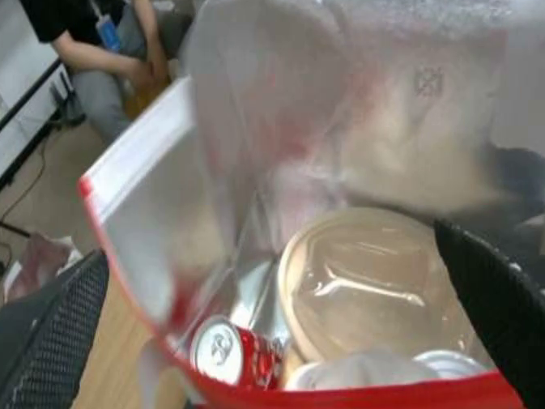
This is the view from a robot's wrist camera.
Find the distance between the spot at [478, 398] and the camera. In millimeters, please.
Roughly 168 mm from the viewpoint.
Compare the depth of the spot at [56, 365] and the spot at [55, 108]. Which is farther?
I'd go with the spot at [55, 108].
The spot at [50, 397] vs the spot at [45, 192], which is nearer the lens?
The spot at [50, 397].
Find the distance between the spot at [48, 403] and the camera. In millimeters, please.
Roughly 82 mm from the viewpoint.
